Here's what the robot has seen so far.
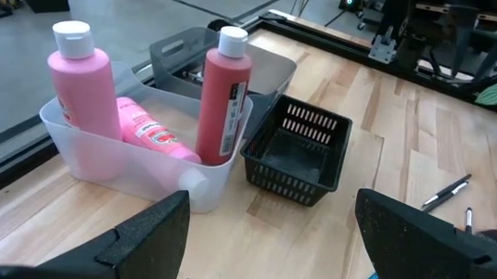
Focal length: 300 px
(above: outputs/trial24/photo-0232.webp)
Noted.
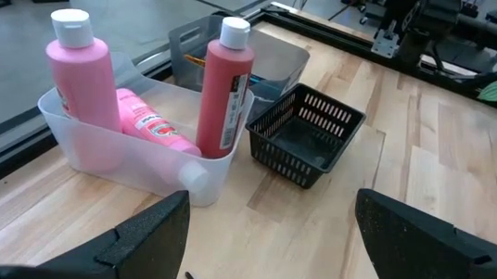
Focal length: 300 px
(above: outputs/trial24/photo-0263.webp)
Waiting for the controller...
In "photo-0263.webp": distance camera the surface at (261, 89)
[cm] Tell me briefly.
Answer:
The surface at (261, 89) sits 42.4 cm from the camera.
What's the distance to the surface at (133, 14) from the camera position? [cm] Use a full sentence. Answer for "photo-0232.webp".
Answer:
Along the camera's viewing axis, the surface at (133, 14) is 298.4 cm out.
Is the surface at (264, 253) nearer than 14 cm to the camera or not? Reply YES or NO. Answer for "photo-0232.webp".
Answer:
NO
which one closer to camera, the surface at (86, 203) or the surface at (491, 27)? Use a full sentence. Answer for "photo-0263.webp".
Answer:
Out of the surface at (86, 203) and the surface at (491, 27), closest to the camera is the surface at (86, 203).
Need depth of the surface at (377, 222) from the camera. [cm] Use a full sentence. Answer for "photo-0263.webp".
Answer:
Relative to the camera, the surface at (377, 222) sits at a depth of 9.1 cm.
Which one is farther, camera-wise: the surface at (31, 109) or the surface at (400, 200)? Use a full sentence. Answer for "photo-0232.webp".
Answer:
Of the pair the surface at (31, 109) and the surface at (400, 200), the one farther out is the surface at (31, 109).
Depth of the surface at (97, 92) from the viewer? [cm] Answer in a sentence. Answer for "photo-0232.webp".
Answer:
The camera's distance to the surface at (97, 92) comes out to 26.9 cm.
